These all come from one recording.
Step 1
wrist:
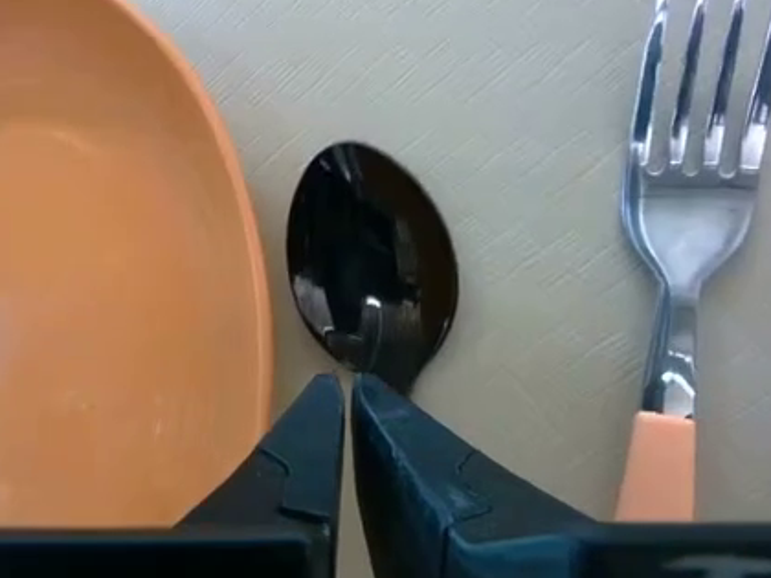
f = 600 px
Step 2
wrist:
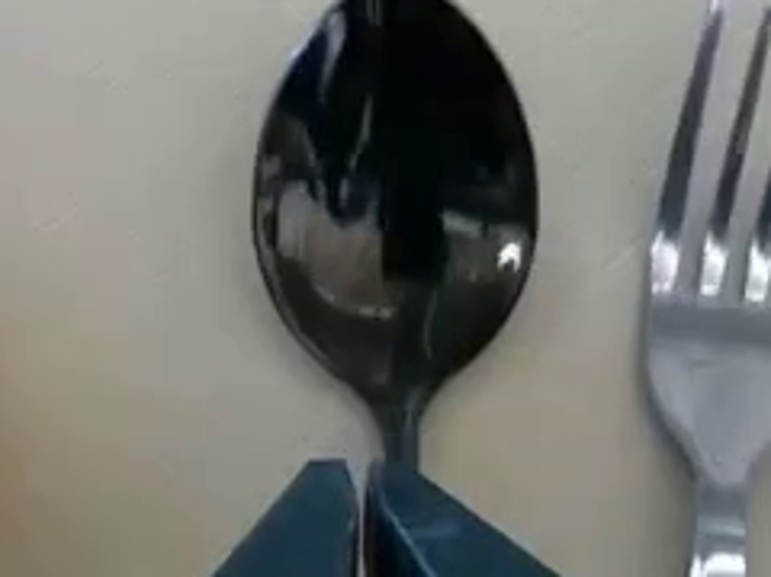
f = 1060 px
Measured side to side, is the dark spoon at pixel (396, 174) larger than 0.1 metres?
no
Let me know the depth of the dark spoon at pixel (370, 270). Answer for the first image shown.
roughly 0.145 metres
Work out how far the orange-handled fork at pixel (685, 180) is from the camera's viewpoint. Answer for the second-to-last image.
roughly 0.127 metres
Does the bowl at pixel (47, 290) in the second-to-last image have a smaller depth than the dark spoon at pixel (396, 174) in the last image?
no
